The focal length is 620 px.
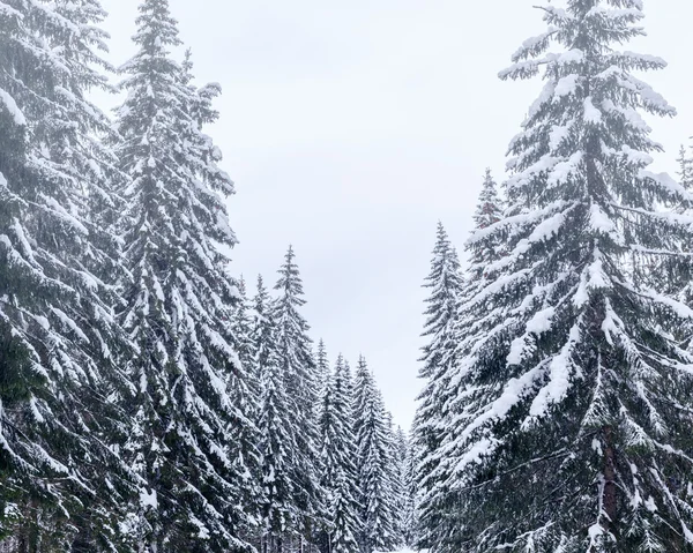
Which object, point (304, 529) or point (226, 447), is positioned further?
point (304, 529)

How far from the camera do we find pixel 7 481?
10.0m

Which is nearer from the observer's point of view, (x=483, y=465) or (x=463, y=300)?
(x=483, y=465)

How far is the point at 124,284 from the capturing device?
17.5 metres

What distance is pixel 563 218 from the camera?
11492 millimetres

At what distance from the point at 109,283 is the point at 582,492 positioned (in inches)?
521

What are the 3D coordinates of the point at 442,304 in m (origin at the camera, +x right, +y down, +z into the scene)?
(4.65, 1.34, 29.77)

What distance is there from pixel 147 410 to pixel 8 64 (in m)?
8.31

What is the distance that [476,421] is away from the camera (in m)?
11.0

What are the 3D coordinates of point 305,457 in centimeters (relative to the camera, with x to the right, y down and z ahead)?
(-224, 992, 3378)

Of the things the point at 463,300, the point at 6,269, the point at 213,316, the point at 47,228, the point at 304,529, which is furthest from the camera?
the point at 304,529

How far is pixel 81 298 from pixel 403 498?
58899mm

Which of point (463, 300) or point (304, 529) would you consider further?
point (304, 529)

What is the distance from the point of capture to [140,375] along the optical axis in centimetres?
1579

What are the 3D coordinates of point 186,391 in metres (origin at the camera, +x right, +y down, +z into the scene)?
(-4.26, 3.07, 16.44)

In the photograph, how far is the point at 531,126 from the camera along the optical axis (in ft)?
42.6

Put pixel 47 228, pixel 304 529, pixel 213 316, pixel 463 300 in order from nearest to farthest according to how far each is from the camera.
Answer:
pixel 47 228, pixel 213 316, pixel 463 300, pixel 304 529

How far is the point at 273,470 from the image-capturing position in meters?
30.8

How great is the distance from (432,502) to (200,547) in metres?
6.18

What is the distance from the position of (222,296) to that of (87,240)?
5921 millimetres

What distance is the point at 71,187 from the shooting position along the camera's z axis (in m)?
14.2

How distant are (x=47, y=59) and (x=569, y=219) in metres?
10.8

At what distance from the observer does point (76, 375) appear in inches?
451
